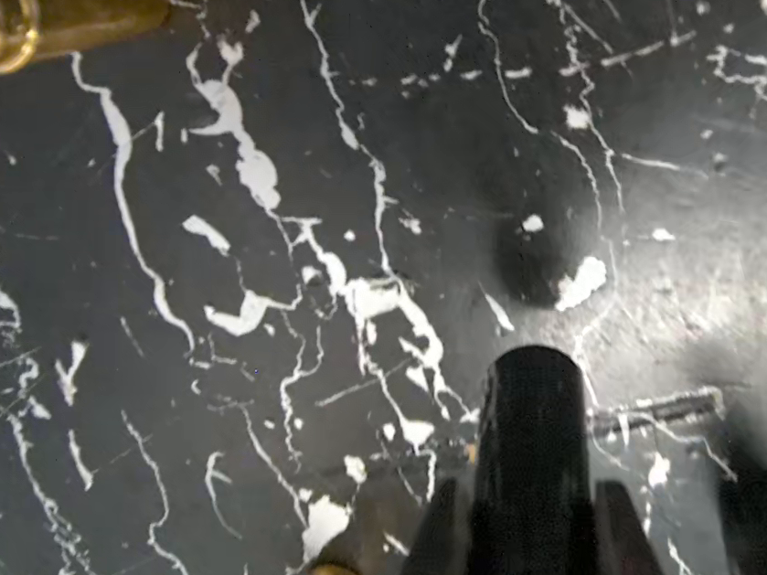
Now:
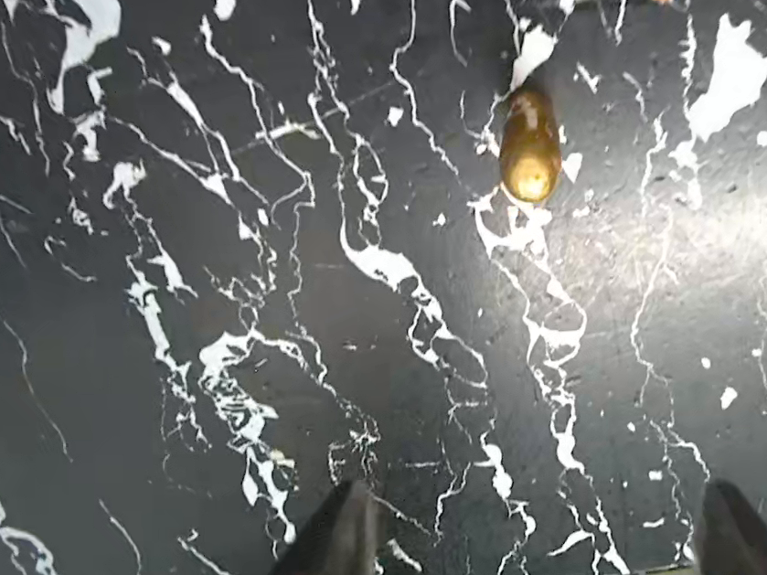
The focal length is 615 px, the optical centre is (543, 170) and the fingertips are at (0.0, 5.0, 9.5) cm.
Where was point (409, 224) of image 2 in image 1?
out of view
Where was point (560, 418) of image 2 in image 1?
out of view
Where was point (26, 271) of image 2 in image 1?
out of view
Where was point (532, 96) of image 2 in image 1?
[332, 570]
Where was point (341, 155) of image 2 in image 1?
out of view
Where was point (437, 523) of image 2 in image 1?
out of view
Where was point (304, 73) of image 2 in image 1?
[48, 549]
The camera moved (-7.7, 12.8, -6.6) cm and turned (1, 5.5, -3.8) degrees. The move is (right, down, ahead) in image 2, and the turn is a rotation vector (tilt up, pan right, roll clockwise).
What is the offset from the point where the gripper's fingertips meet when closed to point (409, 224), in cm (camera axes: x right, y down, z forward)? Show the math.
Same point in image 1: out of view, so can't triangulate
Estimated depth ≈ 24.4 cm
Right of the camera = (x - centre x) · depth / focal length = (409 - 543) · 24.4 / 615 = -5.3 cm
Down from the camera = (y - centre y) · depth / focal length = (224 - 170) · 24.4 / 615 = 2.1 cm
Offset = (right, down, depth) - fingertips = (-5.3, 2.1, 24.4) - (0.0, 5.0, 9.5) = (-5.3, -2.9, 14.9) cm
Is that point where the fingertips would close? no
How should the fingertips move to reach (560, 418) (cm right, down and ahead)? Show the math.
Same point in image 1: out of view, so can't triangulate
Estimated depth ≈ 27.2 cm
Right of the camera ≈ 0.8 cm
Down from the camera ≈ 10.3 cm
Offset = (right, down, depth) - fingertips = (0.8, 10.3, 27.2) - (0.0, 5.0, 9.5) = (0.8, 5.3, 17.7) cm
Is that point where the fingertips would close? no
